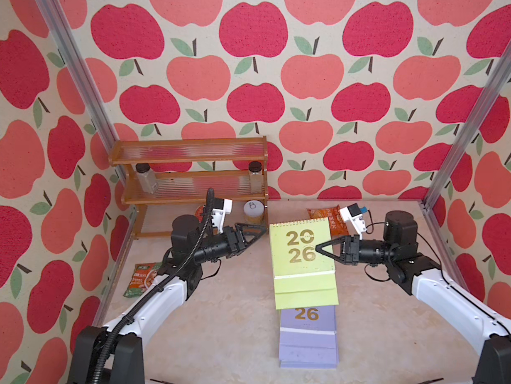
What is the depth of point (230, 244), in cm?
69.2
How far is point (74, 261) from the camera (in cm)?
86.0
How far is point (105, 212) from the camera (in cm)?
103.2
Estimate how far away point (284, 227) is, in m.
0.775
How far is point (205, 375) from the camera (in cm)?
81.9
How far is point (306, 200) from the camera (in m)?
1.255
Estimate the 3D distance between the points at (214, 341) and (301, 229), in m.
0.418
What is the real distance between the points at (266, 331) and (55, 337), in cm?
55.8
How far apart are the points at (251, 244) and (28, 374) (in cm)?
59.6
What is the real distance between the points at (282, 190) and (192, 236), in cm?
66.3
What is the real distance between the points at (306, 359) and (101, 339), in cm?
51.5
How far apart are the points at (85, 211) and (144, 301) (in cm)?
53.4
